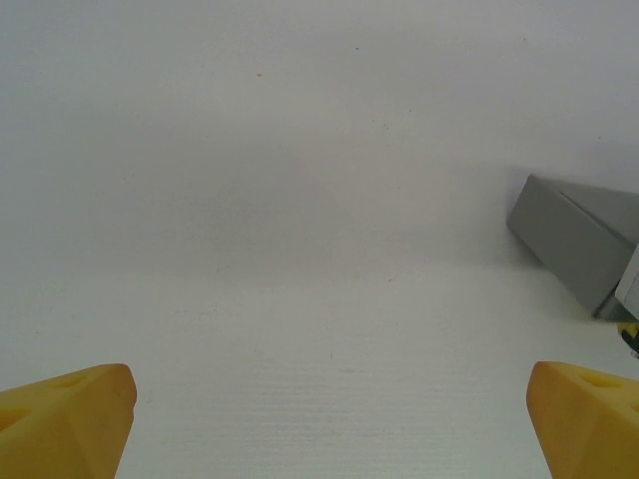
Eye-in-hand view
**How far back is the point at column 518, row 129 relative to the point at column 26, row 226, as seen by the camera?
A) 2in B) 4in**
B

